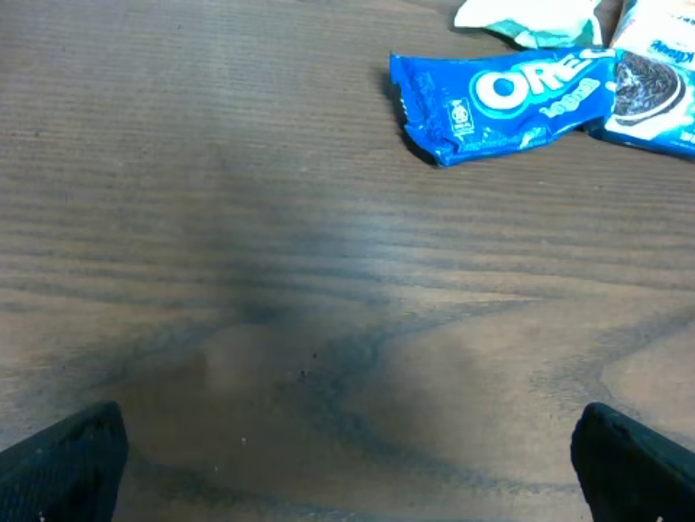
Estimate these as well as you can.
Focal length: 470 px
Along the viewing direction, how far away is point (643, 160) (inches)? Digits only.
10.0
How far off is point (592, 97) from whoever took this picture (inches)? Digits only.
8.9
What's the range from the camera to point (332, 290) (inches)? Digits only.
7.5
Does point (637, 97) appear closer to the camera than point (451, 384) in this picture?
No.
